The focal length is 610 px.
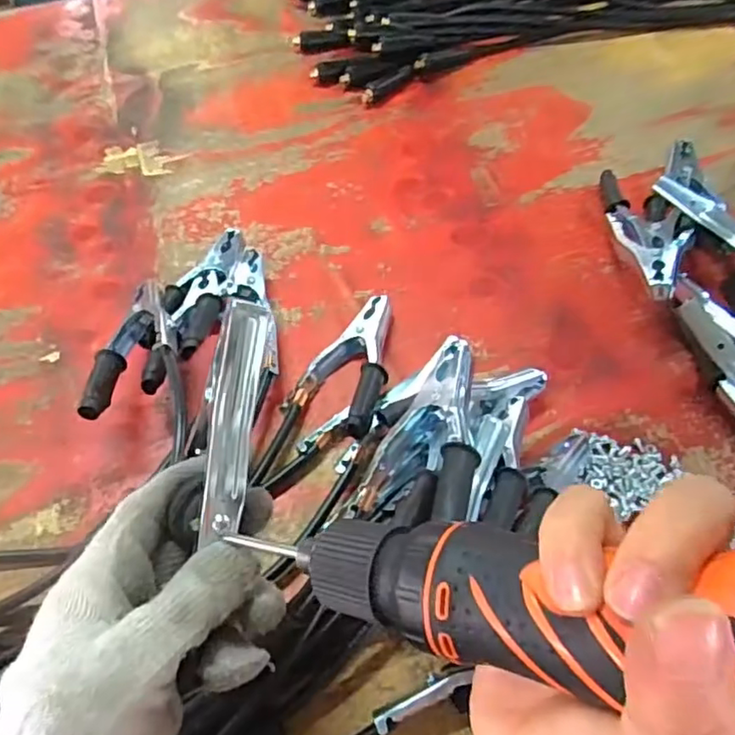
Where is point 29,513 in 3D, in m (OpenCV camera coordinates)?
(-0.258, 0.111, 0.455)

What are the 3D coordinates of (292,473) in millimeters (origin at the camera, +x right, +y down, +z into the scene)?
(-58, 82, 467)

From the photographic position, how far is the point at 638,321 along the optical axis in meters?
0.542

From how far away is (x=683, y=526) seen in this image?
0.138 m

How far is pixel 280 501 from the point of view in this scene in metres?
0.458

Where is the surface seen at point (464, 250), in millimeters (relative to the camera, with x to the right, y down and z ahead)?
(94, -113, 593)

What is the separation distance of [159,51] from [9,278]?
1.356 feet

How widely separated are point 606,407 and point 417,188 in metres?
0.297

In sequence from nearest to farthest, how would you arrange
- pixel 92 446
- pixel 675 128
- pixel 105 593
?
pixel 105 593 → pixel 92 446 → pixel 675 128

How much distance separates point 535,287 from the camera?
22.30 inches

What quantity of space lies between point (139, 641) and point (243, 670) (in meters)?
0.042

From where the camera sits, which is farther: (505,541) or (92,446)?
(92,446)

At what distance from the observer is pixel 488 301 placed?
552 millimetres

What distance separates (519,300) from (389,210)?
16.6 cm

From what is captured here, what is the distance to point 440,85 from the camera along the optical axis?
73.8 centimetres

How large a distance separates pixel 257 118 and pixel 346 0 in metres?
0.243

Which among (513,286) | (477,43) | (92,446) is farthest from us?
(477,43)

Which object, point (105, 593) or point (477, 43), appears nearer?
point (105, 593)

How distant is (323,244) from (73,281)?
24.8cm

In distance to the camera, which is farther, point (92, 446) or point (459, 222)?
point (459, 222)

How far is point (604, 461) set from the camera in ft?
1.529

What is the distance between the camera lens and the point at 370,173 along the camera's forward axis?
655 mm

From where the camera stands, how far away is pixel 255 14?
0.850 meters
